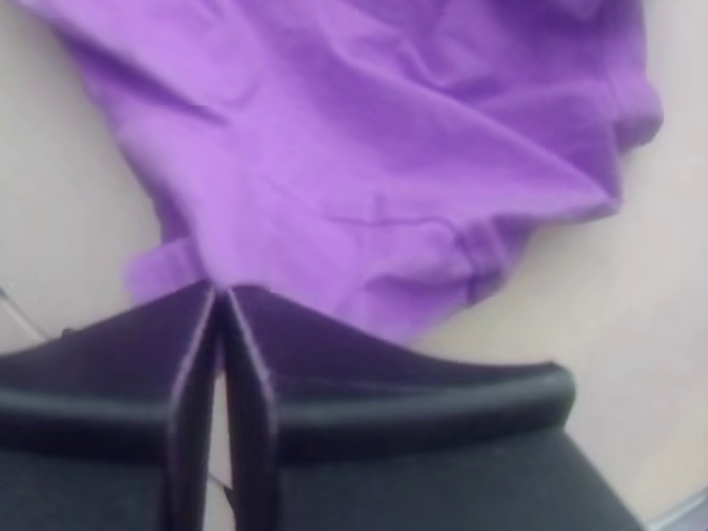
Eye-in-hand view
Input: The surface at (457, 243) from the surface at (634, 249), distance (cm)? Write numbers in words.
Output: Ten centimetres.
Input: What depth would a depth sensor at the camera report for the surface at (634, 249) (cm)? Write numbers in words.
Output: Twenty-three centimetres.
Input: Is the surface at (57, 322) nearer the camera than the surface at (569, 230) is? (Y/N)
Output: N.
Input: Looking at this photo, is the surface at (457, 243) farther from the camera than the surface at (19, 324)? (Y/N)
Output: N.
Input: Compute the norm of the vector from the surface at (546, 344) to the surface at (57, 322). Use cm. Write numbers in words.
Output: Forty centimetres.
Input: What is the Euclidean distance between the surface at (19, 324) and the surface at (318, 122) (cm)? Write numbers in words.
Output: Forty-one centimetres.
